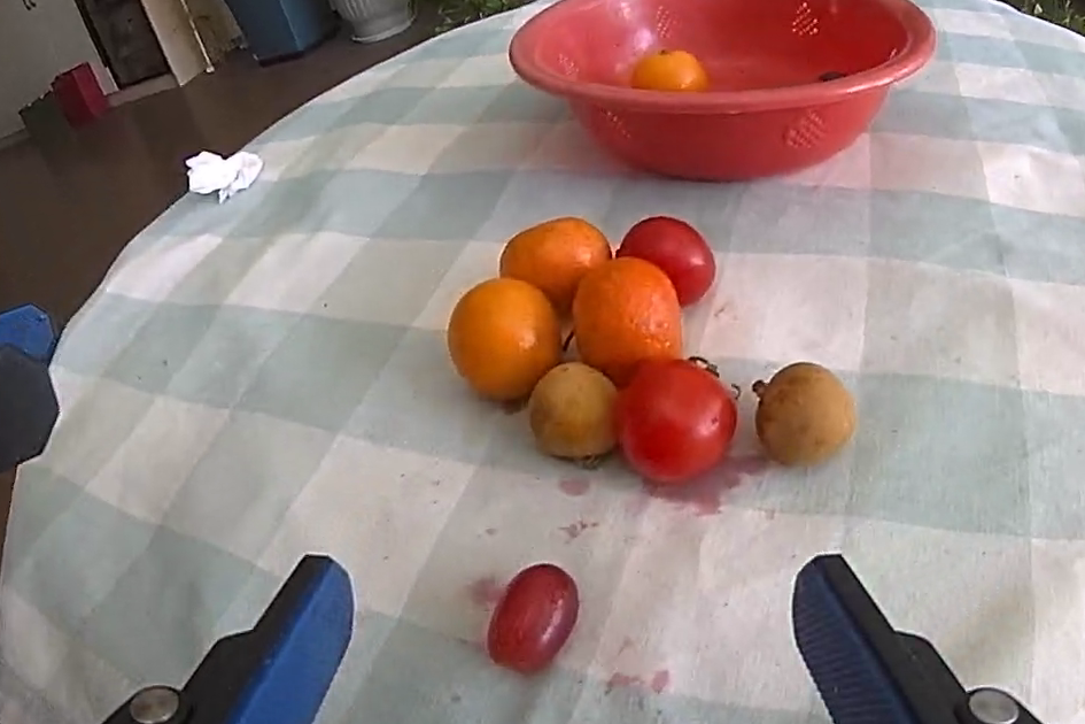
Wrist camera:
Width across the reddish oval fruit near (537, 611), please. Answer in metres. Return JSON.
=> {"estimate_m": 0.018}
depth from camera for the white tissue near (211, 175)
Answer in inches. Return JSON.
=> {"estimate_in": 14.6}
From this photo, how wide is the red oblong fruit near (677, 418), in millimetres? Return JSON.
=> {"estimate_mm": 32}
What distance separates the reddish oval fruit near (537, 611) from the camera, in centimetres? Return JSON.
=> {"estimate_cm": 15.9}
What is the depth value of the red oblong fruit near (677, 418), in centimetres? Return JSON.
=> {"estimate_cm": 17.8}
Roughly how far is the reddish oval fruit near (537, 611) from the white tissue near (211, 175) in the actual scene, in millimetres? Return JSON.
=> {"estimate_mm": 343}
